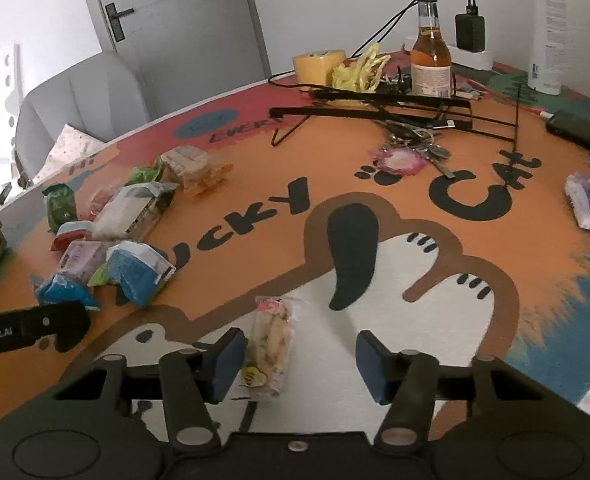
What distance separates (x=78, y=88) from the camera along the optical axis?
0.92 metres

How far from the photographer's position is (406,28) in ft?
2.55

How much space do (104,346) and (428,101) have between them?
39.8 centimetres

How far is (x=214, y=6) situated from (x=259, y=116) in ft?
5.48

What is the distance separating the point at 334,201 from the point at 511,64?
581mm

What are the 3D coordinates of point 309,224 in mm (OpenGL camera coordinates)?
(10, 11, -251)

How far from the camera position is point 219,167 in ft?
1.03

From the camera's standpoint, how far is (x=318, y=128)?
375 millimetres

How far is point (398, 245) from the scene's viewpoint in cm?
21.9

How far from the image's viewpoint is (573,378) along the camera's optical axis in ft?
0.40

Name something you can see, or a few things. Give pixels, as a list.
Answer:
- clear biscuit pack (269,345)

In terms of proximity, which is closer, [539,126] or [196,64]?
[539,126]

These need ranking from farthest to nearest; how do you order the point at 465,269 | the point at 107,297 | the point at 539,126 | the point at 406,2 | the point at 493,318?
the point at 406,2 > the point at 539,126 > the point at 107,297 > the point at 465,269 > the point at 493,318

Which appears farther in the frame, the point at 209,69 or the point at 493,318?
the point at 209,69

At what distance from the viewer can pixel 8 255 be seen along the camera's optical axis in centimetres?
32.8

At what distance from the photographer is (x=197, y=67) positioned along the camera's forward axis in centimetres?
176.7

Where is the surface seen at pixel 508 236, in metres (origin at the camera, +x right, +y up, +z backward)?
(0.144, 0.003, -0.204)

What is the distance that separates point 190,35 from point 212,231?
185.2 centimetres
